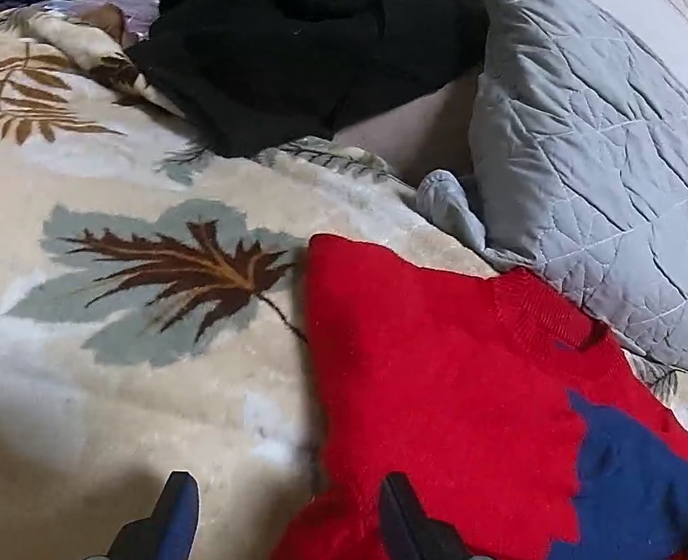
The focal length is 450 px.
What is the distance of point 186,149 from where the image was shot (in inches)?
12.28

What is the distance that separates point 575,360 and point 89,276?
337mm

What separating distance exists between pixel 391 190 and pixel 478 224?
82 millimetres

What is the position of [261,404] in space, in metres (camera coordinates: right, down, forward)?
(-0.033, 0.050, 0.171)

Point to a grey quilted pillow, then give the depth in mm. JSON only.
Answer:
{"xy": [612, 174], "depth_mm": 337}

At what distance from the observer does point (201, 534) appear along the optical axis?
0.121 metres

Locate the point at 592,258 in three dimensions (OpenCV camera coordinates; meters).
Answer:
(0.203, -0.026, 0.325)

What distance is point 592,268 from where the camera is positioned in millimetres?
328

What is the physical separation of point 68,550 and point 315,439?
0.344 feet

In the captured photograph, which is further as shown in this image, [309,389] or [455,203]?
[455,203]

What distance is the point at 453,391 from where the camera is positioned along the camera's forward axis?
0.205 m

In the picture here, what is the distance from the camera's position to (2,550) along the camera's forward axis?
8.4 cm

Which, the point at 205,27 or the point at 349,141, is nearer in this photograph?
the point at 205,27

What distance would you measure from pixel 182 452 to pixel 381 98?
1.224 ft

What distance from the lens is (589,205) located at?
32.2 centimetres

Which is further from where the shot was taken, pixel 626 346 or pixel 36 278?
pixel 626 346

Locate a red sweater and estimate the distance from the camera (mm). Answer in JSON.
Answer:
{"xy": [432, 392], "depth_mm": 195}

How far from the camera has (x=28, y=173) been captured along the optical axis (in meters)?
0.217

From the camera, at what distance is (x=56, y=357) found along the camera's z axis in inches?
5.61
